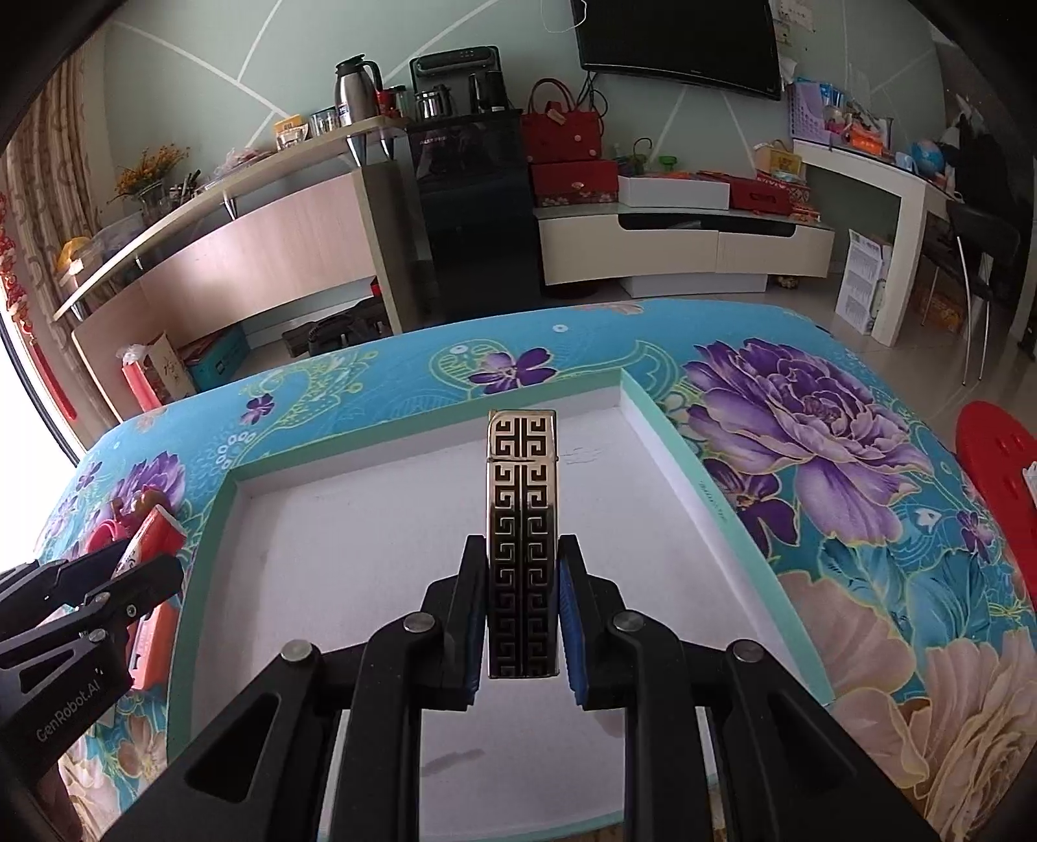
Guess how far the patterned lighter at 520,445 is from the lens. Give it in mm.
The depth is 113 mm.
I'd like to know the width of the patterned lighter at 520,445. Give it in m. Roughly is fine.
Around 0.02 m, I'd say.
